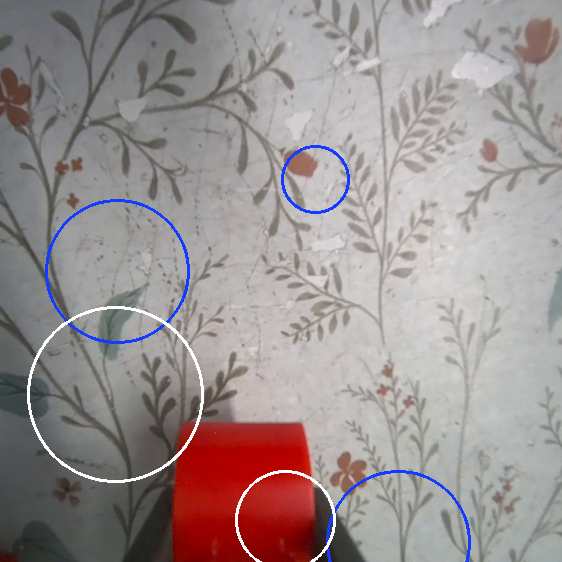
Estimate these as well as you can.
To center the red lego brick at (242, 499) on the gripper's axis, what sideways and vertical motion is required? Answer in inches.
0.0 inches to the right, then 0.6 inches up

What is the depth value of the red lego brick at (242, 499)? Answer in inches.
3.1 inches

